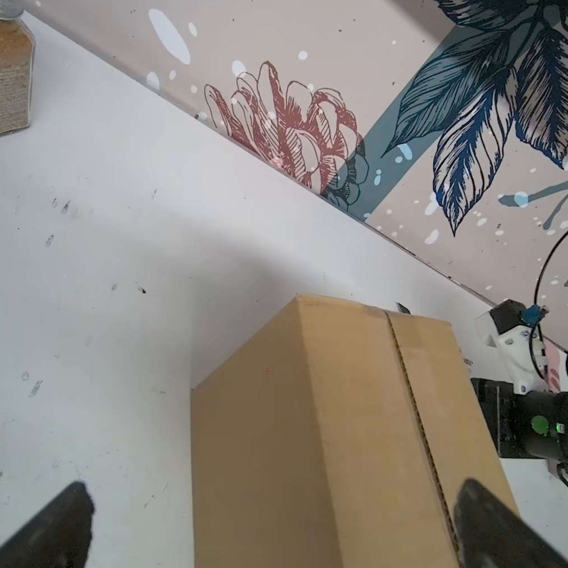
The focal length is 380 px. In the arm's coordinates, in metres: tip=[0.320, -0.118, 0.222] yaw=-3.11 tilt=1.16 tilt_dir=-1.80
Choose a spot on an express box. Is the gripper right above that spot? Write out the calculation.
Express box: pixel (347, 448)
Where the gripper would land: (96, 547)
Gap right in the picture: about 0.075 m
Gap up in the picture: about 0.031 m
Picture right, in the arm's axes = (cos(yaw), sin(yaw)) = (cos(-3.11), sin(-3.11)) = (-1.000, -0.032)
Picture up, in the arm's axes = (-sin(yaw), cos(yaw)) = (0.032, -1.000)
Move = gap right * picture right + gap up * picture up = 0.075 * (-1.000, -0.032) + 0.031 * (0.032, -1.000) = (-0.074, -0.033) m
Target = tip + move = (0.320, -0.118) + (-0.074, -0.033) = (0.246, -0.151) m
Distance to move = sqrt((-0.074)^2 + (-0.033)^2) = 0.081 m
Lined up (within 0.02 m)? 0.081 >= 0.02, so no
